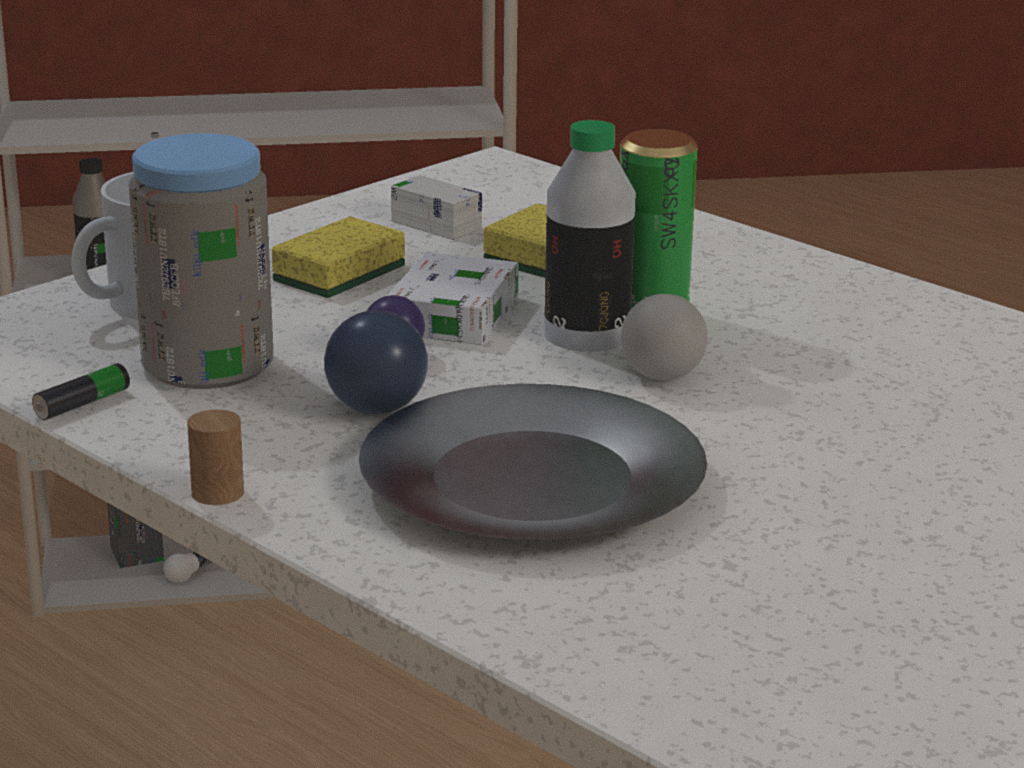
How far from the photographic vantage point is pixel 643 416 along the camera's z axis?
1279 mm

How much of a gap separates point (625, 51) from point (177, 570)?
197.6 centimetres

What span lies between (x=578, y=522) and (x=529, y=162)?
26.74 inches

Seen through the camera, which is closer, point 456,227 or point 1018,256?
point 456,227

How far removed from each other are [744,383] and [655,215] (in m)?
0.135

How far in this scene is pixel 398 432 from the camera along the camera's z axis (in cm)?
125.6

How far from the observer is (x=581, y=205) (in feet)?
4.472

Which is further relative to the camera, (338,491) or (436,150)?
(436,150)

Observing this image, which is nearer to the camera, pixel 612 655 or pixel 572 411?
pixel 612 655

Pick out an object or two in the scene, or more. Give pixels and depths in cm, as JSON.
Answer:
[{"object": "can", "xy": [661, 210], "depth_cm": 140.1}, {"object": "jar", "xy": [201, 260], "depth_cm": 130.0}]

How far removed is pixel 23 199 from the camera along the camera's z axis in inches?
172.33

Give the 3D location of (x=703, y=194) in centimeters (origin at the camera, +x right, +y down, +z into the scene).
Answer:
(42.3, -41.9, 450.3)

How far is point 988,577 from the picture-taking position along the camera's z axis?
3.700ft

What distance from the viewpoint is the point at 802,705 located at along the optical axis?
101.0 cm

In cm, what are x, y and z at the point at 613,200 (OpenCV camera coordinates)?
(6.8, -12.3, 136.6)

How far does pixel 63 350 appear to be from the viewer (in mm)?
1399

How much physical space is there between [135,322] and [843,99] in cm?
333.2

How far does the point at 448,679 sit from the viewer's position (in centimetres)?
106.1
